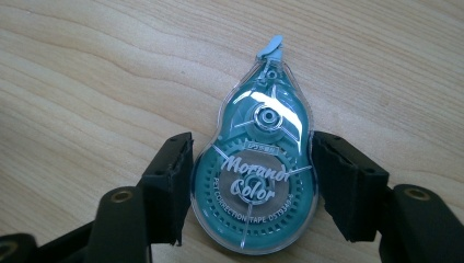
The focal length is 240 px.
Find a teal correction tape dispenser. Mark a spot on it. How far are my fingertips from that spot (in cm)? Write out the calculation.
Where the fingertips would meet: pixel (250, 145), depth ~ 11.2 cm
Teal correction tape dispenser: pixel (255, 194), depth ~ 7.9 cm
Ahead = object depth - fingertip depth = 7.9 - 11.2 = -3.3 cm
Right of the fingertips ~ -0.1 cm
Down from the fingertips ~ 1.4 cm
Straight-line distance = sqrt(ahead**2 + right**2 + down**2) = sqrt((-3.3)**2 + (-0.1)**2 + 1.4**2) = 3.6 cm
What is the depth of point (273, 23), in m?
0.126
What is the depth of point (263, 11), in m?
0.128
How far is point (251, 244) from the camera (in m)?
0.078
